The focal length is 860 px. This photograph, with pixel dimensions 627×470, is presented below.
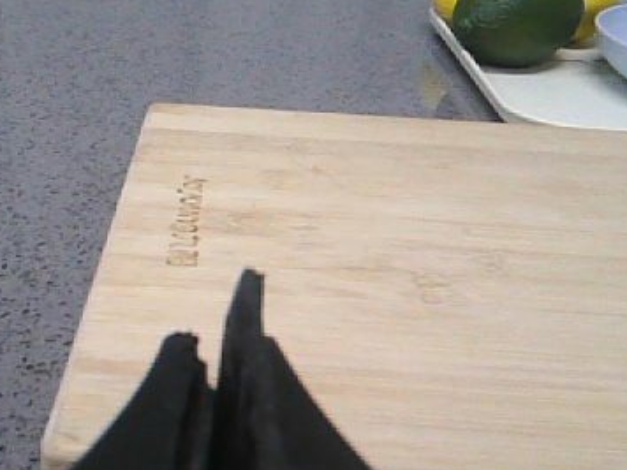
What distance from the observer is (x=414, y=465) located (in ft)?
0.674

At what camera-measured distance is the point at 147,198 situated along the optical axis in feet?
1.028

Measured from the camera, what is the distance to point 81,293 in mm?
283

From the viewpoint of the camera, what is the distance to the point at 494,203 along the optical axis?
0.339 meters

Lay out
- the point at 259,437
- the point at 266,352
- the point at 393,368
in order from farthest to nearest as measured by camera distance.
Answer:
the point at 393,368 > the point at 266,352 > the point at 259,437

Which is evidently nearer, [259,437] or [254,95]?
[259,437]

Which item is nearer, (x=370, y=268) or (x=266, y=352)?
(x=266, y=352)

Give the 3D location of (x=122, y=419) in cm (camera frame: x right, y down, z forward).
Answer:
(-2.1, 2.0, 9.4)

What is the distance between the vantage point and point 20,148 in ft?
1.259

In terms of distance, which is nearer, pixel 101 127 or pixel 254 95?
pixel 101 127

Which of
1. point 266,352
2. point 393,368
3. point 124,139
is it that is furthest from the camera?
point 124,139

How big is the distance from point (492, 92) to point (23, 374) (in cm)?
31.5

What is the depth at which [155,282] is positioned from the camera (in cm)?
26.1

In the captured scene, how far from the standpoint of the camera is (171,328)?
24.1 centimetres

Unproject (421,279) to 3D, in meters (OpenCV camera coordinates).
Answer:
(0.034, 0.014, 0.281)

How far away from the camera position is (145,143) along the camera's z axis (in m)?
0.360

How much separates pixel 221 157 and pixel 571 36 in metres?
0.298

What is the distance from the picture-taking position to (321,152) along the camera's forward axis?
14.59 inches

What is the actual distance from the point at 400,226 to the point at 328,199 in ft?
0.100

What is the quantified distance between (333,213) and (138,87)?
20.5 cm

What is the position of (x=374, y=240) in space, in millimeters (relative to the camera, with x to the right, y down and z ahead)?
(21, 2, 301)

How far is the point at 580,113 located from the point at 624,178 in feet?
0.428

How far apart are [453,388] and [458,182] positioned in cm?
13.9
